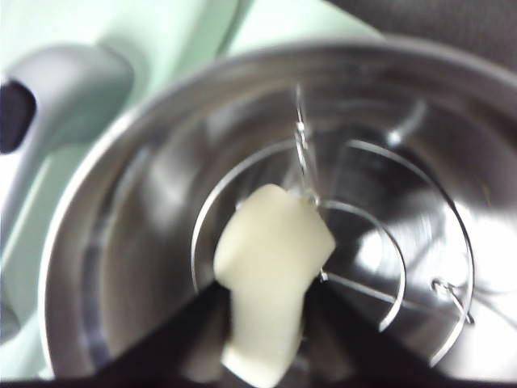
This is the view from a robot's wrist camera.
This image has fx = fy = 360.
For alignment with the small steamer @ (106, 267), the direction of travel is left.
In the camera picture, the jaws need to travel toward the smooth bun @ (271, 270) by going up.
